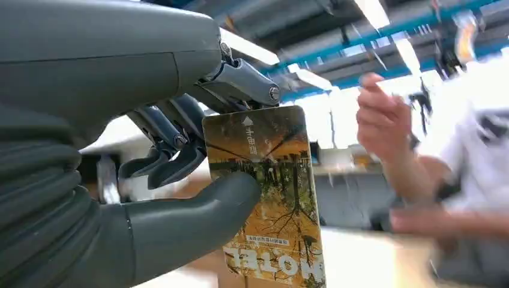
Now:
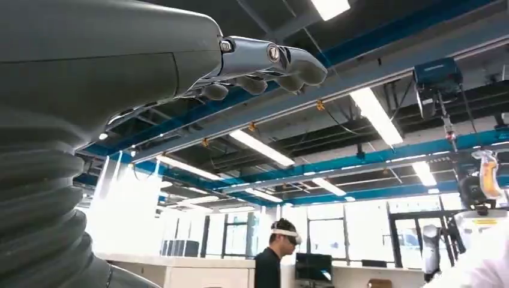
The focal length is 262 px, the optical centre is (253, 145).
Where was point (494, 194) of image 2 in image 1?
[467, 55]
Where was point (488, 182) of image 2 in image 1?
[462, 45]
